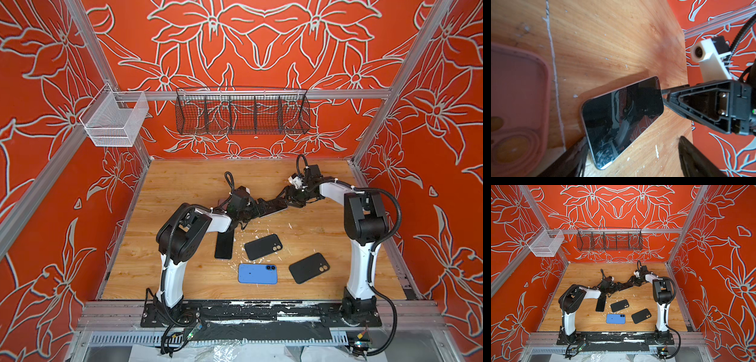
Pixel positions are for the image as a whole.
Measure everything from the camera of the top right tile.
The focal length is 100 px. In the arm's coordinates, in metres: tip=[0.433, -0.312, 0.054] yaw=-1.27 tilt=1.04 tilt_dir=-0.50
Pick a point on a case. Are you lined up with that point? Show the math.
Case: pixel (518, 99)
Spot straight below the gripper: (611, 136)
Error right in the picture ≈ -0.074 m
Error up in the picture ≈ 0.036 m
Picture right, in the arm's axes = (cos(yaw), sin(yaw)) = (cos(-1.27), sin(-1.27)) = (0.296, -0.955)
Picture up, in the arm's axes = (-sin(yaw), cos(yaw)) = (0.955, 0.296)
Move = error right * picture right + error up * picture up = -0.074 * (0.296, -0.955) + 0.036 * (0.955, 0.296) = (0.012, 0.081) m
Goal = tip + move = (0.433, -0.312) + (0.012, 0.081) = (0.445, -0.231) m
Distance to move = sqrt(0.012^2 + 0.081^2) = 0.082 m
Lined up (within 0.02 m)? 0.082 >= 0.02, so no
